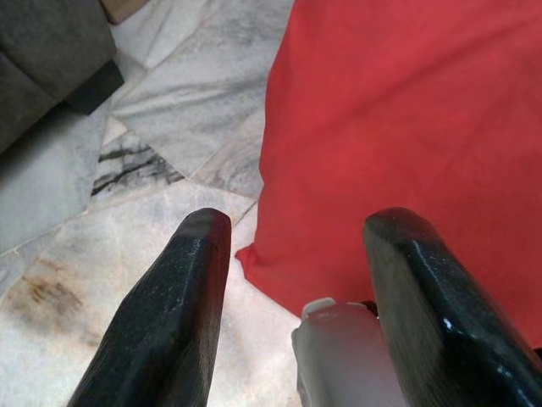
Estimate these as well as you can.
Let me know the depth of pixel [136, 228].
[1] 651 millimeters
[2] 945 millimeters

1

How far from the camera would you say pixel [467, 183] is?
[1] 247 millimeters
[2] 30 millimeters
[3] 61 millimeters
[4] 123 millimeters

1

Estimate the camera's range to pixel [308, 260].
[1] 288 millimeters
[2] 203 millimeters
[3] 409 millimeters
[4] 143 millimeters

3

Need depth of pixel [255, 151] from the camera.
[1] 669 millimeters
[2] 325 millimeters
[3] 158 millimeters
[4] 77 millimeters

1

Which object lies further away from the lens, pixel [190, 89] or pixel [218, 296]?
[1] pixel [218, 296]
[2] pixel [190, 89]

2

Give the depth of pixel [25, 80] relative to the camera.
[1] 399 millimeters
[2] 620 millimeters

2

